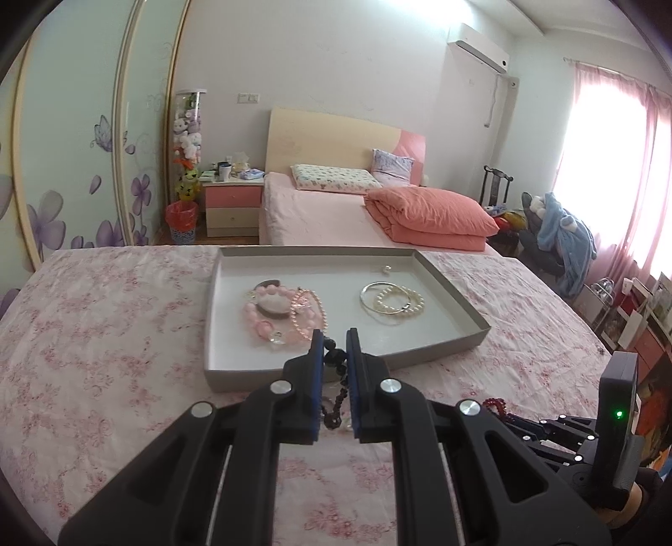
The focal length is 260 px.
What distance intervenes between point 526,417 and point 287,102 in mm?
2307

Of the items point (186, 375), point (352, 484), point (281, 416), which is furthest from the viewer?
point (186, 375)

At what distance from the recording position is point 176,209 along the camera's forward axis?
1665mm

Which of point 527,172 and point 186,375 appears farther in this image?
point 527,172

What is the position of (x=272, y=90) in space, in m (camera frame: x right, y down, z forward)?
(-0.510, -1.494, 1.672)

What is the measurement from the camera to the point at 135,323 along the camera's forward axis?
0.758 ft

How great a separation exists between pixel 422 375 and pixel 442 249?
1198 millimetres

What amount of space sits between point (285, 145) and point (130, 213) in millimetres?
1308

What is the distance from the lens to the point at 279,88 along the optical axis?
1.68 meters

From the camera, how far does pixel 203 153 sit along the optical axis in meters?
1.80

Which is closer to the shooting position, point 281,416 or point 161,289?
point 281,416

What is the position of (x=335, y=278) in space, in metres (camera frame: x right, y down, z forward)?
(0.001, 0.007, 0.377)

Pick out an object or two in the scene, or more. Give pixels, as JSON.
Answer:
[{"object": "black bead bracelet", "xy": [336, 366]}, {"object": "pearl bracelet", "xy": [395, 300]}]

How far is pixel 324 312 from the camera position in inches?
12.26

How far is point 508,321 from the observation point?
1.179 ft

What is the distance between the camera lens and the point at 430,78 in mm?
1866

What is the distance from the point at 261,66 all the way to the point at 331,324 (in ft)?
7.21

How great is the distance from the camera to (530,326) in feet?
1.17
